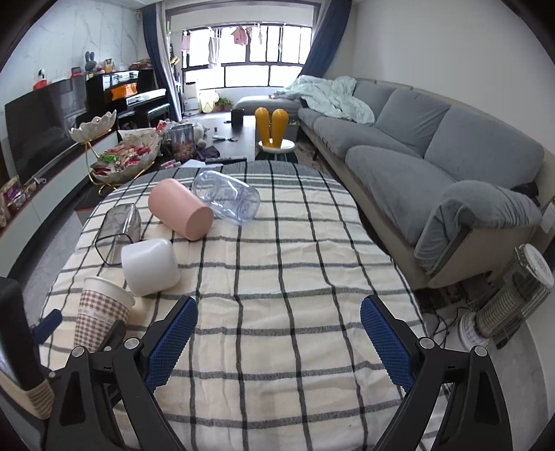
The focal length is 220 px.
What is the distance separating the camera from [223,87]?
3829 millimetres

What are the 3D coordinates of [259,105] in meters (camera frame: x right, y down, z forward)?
(-0.205, -1.380, 2.232)

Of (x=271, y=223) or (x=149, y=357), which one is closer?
(x=149, y=357)

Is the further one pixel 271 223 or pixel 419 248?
pixel 419 248

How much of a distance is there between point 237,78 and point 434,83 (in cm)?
383.8

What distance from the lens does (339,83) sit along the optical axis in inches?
85.88

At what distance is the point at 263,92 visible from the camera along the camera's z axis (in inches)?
158.34

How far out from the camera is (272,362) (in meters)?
0.190

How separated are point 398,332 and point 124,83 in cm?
355.9

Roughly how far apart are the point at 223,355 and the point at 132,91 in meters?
2.741

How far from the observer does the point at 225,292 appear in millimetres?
256

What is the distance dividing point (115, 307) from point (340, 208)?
0.399 metres

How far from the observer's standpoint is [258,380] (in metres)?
0.174

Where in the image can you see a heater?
(516, 295)

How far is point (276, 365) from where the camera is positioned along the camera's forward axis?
0.188 metres

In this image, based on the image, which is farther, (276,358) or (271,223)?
(271,223)

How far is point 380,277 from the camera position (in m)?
0.283

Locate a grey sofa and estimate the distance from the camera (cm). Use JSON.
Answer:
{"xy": [435, 161], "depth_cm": 105.5}

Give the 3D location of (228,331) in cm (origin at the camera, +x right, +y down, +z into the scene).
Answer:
(-5.4, 11.6, 21.5)
